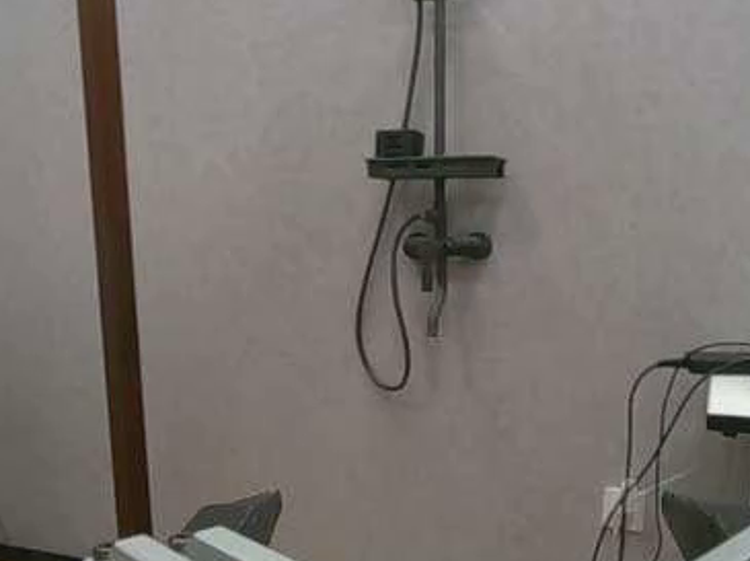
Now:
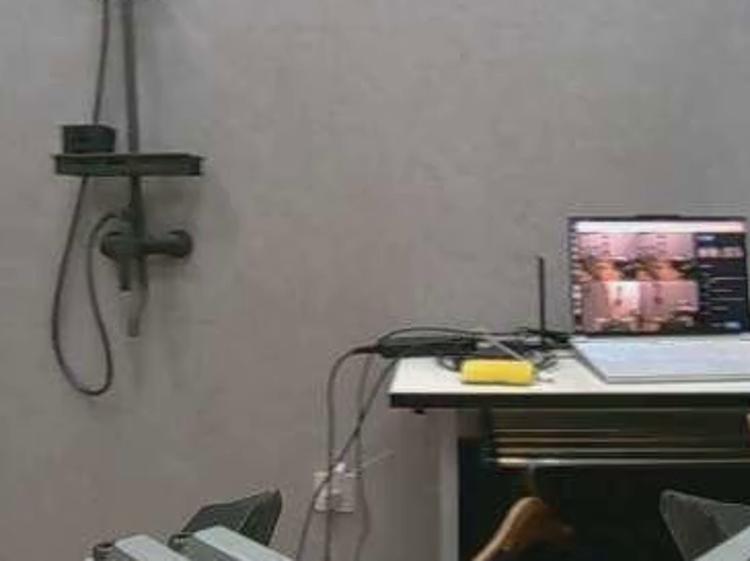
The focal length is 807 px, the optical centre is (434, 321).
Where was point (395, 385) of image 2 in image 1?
[708, 404]
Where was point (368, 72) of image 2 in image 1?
[683, 66]
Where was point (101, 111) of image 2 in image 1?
[411, 116]
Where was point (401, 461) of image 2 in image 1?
[699, 483]
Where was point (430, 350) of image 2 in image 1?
[746, 368]
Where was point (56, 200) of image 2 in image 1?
[367, 202]
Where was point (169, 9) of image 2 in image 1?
[479, 12]
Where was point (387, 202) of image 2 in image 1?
[698, 205]
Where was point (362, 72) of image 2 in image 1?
[677, 67]
